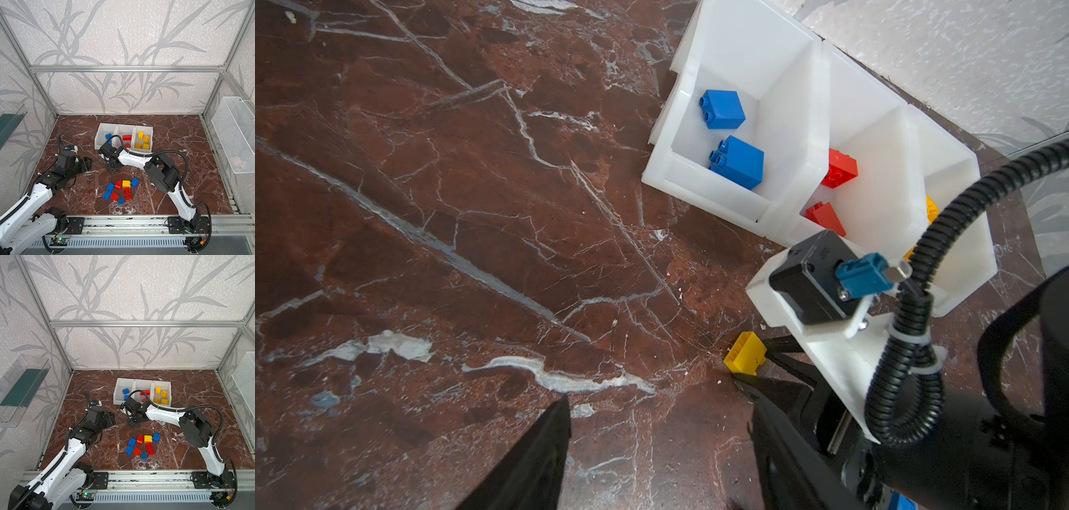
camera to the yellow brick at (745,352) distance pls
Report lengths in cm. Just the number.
23.4
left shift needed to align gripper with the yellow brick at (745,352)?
No
